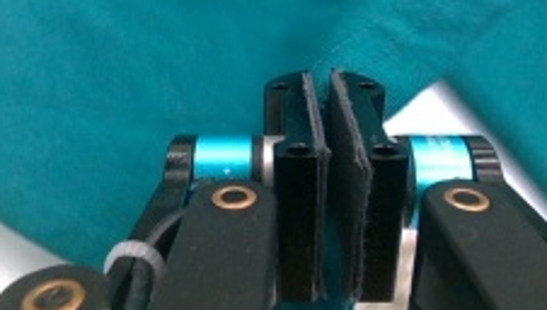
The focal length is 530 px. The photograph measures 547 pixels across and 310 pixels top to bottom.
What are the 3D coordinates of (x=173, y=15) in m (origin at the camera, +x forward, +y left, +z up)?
(0.150, 0.029, 0.041)

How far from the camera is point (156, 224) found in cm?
7.9

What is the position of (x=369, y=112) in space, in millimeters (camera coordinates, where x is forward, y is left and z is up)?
(95, -17, 8)

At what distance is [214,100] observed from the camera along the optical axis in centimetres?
14.1

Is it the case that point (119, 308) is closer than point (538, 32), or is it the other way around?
point (119, 308)

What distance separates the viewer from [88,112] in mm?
135

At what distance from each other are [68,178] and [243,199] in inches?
2.57

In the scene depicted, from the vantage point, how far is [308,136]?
90 millimetres

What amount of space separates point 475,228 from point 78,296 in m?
0.049

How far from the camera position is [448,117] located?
139 millimetres

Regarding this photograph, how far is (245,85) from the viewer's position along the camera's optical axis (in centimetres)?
14.4

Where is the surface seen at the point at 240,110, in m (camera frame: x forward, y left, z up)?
(0.141, 0.009, 0.012)

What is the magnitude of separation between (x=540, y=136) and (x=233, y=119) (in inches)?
3.24

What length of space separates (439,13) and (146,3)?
0.084 meters

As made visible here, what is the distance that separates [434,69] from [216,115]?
6.0 centimetres

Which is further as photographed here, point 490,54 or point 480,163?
point 490,54

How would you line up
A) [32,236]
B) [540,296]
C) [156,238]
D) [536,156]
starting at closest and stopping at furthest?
1. [540,296]
2. [156,238]
3. [32,236]
4. [536,156]

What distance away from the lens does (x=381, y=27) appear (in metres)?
0.139

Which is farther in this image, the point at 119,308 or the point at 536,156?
the point at 536,156

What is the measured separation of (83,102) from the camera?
0.135 metres

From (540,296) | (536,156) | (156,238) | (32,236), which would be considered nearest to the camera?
(540,296)

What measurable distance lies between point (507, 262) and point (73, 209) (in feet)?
0.305

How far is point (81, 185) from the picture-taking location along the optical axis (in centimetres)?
12.4
